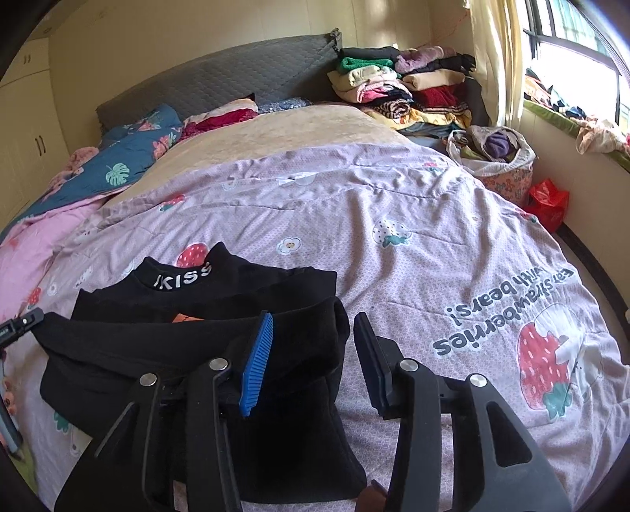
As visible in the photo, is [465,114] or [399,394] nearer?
[399,394]

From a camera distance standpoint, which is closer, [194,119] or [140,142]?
[140,142]

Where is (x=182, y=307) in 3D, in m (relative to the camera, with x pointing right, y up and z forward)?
(-0.149, -0.055, 0.243)

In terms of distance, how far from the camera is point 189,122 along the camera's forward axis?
51.20 inches

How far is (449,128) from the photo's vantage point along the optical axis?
1217mm

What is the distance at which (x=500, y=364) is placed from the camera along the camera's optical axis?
0.16 meters

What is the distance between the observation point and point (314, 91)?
1.51 m

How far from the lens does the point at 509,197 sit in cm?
94.9

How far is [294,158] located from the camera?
51.9 cm

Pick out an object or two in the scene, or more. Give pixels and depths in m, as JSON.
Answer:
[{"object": "grey padded headboard", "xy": [221, 83], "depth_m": 1.374}]

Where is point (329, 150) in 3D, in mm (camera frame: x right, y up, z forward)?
(39, 253, 528)

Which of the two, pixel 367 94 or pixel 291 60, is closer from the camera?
pixel 367 94

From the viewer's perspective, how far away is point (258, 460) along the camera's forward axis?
125 mm

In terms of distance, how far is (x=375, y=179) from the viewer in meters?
0.44

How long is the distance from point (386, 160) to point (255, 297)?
0.43 m

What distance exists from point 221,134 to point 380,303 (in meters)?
1.23

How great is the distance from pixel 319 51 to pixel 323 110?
2.427 feet

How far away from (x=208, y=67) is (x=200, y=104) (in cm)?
32.0
